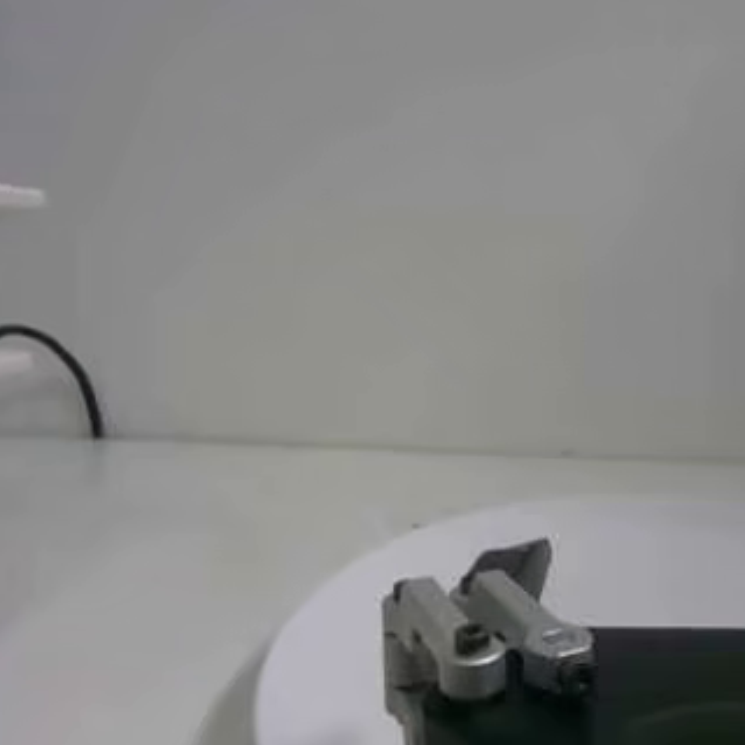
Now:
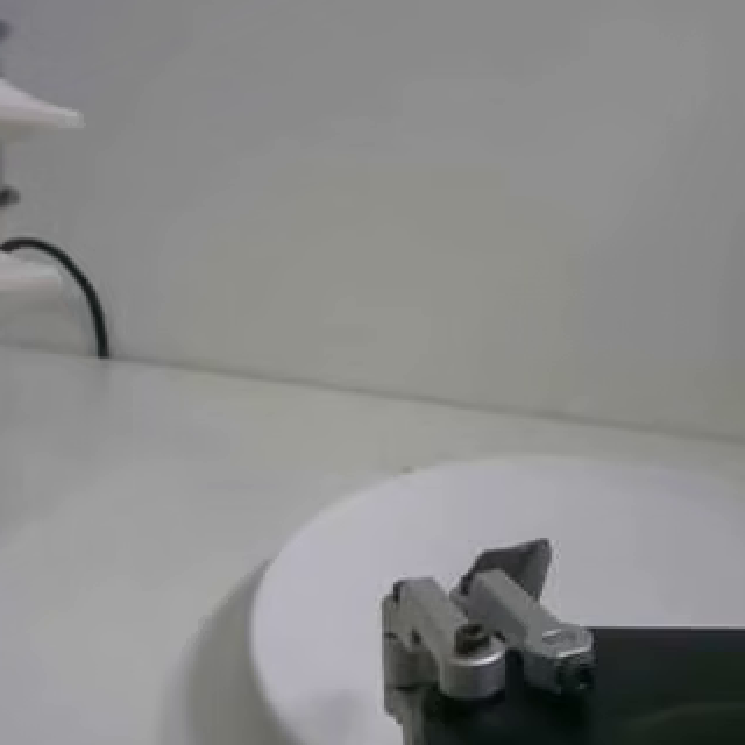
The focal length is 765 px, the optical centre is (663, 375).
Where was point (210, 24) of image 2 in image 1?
[183, 95]
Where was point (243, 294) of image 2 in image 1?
[237, 361]
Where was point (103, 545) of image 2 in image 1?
[102, 635]
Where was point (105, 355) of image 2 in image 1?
[99, 435]
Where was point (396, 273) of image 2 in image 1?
[390, 325]
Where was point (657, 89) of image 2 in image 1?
[636, 116]
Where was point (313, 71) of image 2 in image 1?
[289, 131]
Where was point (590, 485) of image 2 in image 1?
[603, 524]
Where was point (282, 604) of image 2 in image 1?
[287, 682]
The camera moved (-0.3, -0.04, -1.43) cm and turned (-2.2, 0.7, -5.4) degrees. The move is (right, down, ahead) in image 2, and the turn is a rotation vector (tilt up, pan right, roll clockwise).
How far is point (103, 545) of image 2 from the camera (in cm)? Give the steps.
Same point in image 1: (102, 635)
Lens distortion: small
With the camera's turn undone = (102, 635) rotated by (2.2, -0.7, 5.4) degrees = (73, 551)
Parallax in x = 73 - 103 = -30 px
Pixels from centre = 73 - 663 = -590 px
Depth = (focal length * move right - pixels from centre * move ahead) / parallax = (765 * (-0.3) - (-590) * (-1.43)) / (-30) = (-229.5 - 843.7) / (-30) = -1073.2 / (-30) = 35.8 cm
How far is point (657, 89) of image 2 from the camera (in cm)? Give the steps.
Same point in image 1: (636, 116)
Lens distortion: small
With the camera's turn undone = (636, 116) rotated by (2.2, -0.7, 5.4) degrees = (652, 81)
Parallax in y = 81 - 89 = -8 px, too small to triangulate
Depth ≈ 58.6 cm
